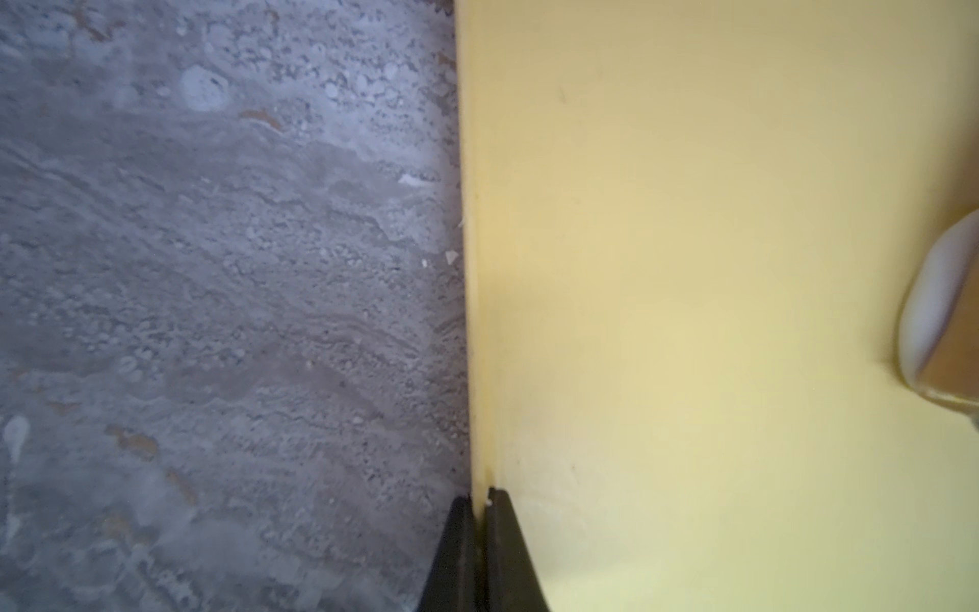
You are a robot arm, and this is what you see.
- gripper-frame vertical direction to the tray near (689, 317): up
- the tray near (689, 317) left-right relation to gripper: right
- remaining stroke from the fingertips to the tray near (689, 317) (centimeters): 2.4
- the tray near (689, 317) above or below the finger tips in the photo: above
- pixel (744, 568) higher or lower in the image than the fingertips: lower
